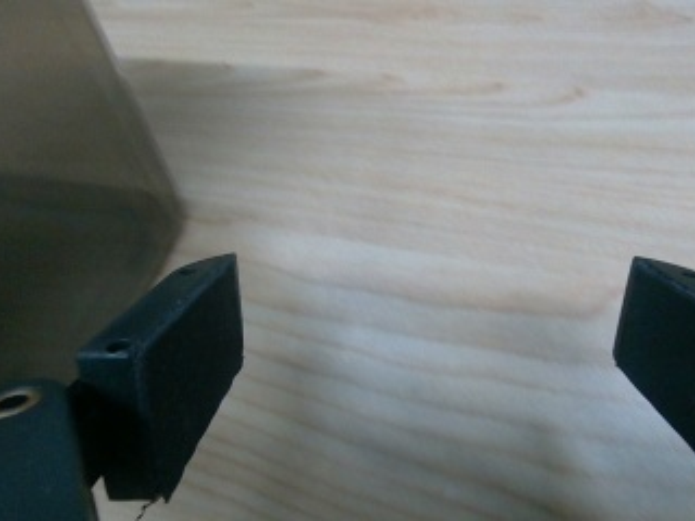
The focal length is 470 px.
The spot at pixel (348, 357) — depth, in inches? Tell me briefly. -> Maybe 5 in.
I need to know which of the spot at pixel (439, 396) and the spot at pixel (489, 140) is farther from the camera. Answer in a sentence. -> That's the spot at pixel (489, 140).
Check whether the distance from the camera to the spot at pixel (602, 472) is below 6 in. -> Yes.
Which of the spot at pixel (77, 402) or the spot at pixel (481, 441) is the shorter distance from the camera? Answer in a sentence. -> The spot at pixel (77, 402) is nearer the lens.
